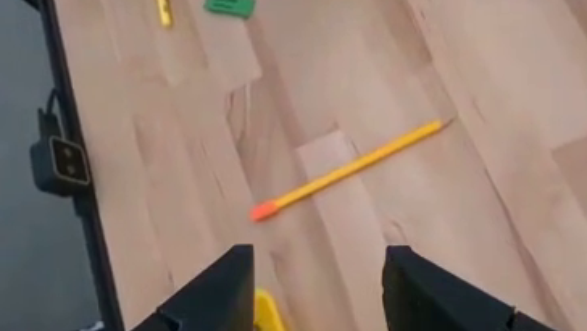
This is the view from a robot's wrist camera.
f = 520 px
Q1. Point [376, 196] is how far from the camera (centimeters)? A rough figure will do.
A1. 43 cm.

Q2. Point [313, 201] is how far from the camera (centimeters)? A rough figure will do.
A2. 44 cm.

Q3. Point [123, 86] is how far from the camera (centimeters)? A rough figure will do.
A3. 53 cm.

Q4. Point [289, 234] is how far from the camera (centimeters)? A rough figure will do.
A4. 44 cm.

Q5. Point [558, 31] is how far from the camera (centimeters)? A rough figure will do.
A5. 42 cm.

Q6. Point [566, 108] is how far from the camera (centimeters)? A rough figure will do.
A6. 41 cm.

